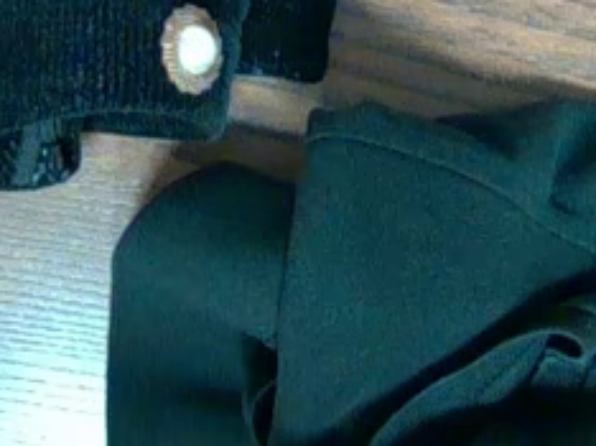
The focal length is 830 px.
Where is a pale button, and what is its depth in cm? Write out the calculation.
Position in the image: (194, 49)
Edges: (192, 6), (192, 95)
Size in the image = 95 - 6 = 89 px
Real size ≈ 2.4 cm
Distance from the camera = focal length · real size / size in the image = 830 · 2.4 / 89 = 22.4 cm
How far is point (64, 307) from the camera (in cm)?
30.3
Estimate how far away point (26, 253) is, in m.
0.301
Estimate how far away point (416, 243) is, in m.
0.236
